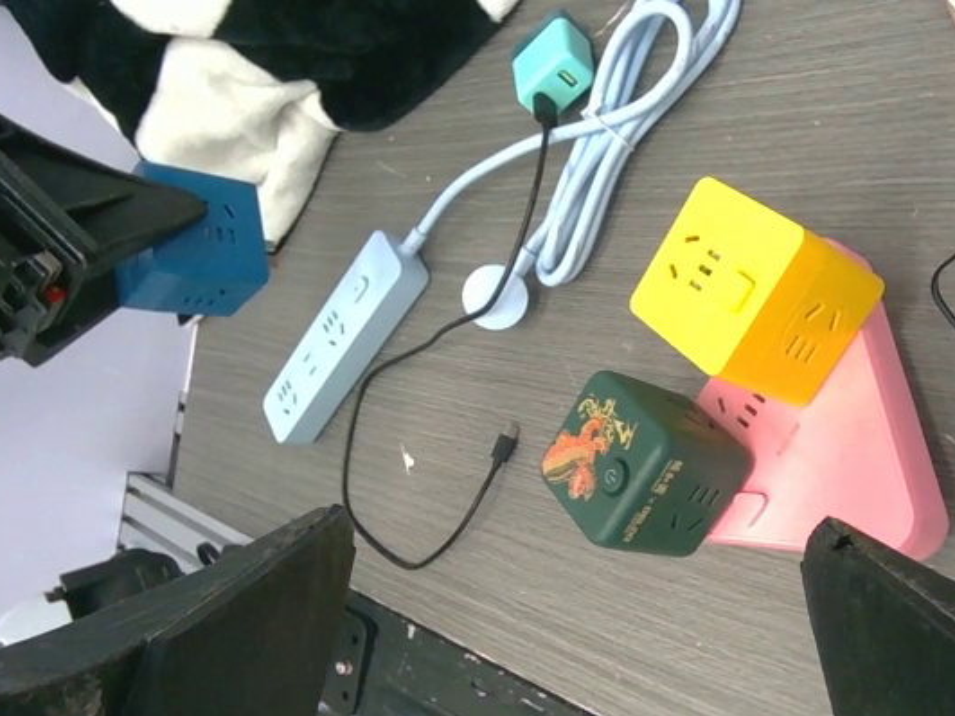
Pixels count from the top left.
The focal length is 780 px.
**After rotating the picture a whole turn, is the blue plug-in socket block at pixel (198,274) on the left or right of the white power strip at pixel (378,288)?**
left

**If you cropped inward from the left edge of this photo, which would be cut off first, the white power strip or the yellow cube adapter?**
the white power strip

**Suppose the white power strip were placed in the green cube at pixel (644,466)'s spot. Would it appear smaller in the camera image than it does now?**
no

**Would the green cube at pixel (644,466) need a longer hook than the white power strip to pull it in to the camera?**
no

**If only the left half of the picture were blacked out, would the blue plug-in socket block at pixel (198,274) be mostly blacked out too?**
yes

**If you pull the green cube at pixel (644,466) toward the centre of the photo, on which side of it are you, left or right?**
left

